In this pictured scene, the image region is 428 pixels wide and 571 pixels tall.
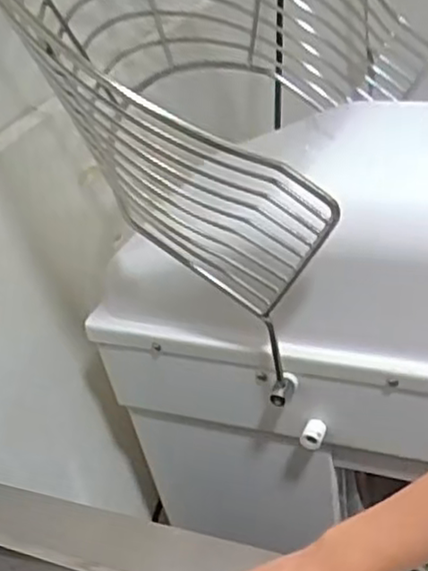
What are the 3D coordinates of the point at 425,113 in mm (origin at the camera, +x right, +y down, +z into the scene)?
(234, -184, 804)

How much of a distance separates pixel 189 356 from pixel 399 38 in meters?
0.43

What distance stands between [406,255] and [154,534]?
0.34 meters

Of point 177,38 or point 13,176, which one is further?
point 177,38

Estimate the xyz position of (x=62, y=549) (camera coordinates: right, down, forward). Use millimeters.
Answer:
(-133, 228, 589)

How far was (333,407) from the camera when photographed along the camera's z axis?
715 mm

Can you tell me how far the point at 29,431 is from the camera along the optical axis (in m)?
0.84

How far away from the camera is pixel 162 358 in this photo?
785 millimetres

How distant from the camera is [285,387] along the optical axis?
2.353 feet

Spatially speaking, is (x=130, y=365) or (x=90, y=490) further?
(x=90, y=490)

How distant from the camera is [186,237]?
2.105ft

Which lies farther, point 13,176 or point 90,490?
point 90,490

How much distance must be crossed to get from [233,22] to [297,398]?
1.513ft

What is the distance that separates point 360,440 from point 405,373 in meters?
0.12

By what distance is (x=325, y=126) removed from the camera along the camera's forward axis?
889 mm

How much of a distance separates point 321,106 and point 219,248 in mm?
381

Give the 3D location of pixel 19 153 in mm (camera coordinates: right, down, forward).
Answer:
(-206, -134, 821)

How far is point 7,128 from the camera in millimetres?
832

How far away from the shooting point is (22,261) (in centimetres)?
83.3

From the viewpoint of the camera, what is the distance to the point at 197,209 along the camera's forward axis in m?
0.61

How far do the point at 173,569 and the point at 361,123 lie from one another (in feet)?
1.81
